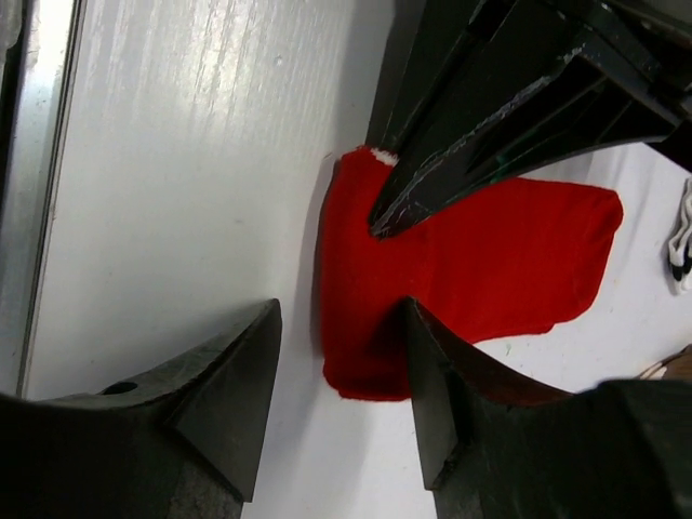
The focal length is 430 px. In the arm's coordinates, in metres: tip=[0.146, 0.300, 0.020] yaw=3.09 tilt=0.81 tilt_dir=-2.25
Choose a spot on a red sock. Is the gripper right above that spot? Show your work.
Red sock: pixel (508, 264)
Where the gripper would land: (335, 307)
Error right in the image: about 0.098 m
Error up in the image: about 0.001 m
Image right, in the arm's axes = (cos(yaw), sin(yaw)) = (cos(3.09), sin(3.09)) = (-0.999, 0.052)
Image up, in the arm's axes = (-sin(yaw), cos(yaw)) = (-0.052, -0.999)
Move = error right * image right + error up * image up = 0.098 * (-0.999, 0.052) + 0.001 * (-0.052, -0.999) = (-0.098, 0.004) m
Goal = tip + move = (0.146, 0.300) + (-0.098, 0.004) = (0.048, 0.304) m
Distance to move = sqrt((-0.098)^2 + 0.004^2) = 0.098 m
Lined up (within 0.02 m)? 0.098 >= 0.02, so no
